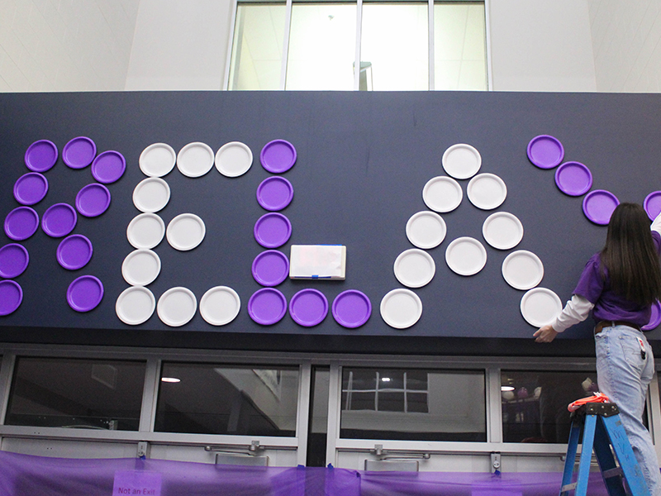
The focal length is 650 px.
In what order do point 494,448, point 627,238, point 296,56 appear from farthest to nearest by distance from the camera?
point 296,56, point 494,448, point 627,238

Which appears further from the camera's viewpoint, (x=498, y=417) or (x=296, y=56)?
(x=296, y=56)

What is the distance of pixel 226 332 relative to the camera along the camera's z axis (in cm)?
315

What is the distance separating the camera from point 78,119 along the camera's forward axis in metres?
3.59

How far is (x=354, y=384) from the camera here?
3467mm

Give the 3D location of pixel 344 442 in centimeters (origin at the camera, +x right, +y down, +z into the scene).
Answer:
(8, 100, 333)

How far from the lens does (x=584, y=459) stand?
2.40 metres

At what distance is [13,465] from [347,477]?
62.7 inches

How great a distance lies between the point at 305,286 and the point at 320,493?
0.96 metres

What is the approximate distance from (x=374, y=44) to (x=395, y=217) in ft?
7.34

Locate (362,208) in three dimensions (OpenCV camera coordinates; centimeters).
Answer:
(16, -20, 326)

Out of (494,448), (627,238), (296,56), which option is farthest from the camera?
(296,56)

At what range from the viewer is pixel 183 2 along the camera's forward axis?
5006 mm

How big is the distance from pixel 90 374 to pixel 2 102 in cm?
159

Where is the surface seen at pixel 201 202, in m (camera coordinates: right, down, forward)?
(-0.67, -0.24, 3.36)

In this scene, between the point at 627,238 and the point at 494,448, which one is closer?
the point at 627,238

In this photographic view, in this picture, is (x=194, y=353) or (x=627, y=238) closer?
(x=627, y=238)

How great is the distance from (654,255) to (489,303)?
75 cm

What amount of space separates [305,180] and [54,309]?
1415 millimetres

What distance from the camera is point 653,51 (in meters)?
3.84

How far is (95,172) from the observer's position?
346cm

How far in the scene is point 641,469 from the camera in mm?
2407

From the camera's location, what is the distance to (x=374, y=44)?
16.3ft
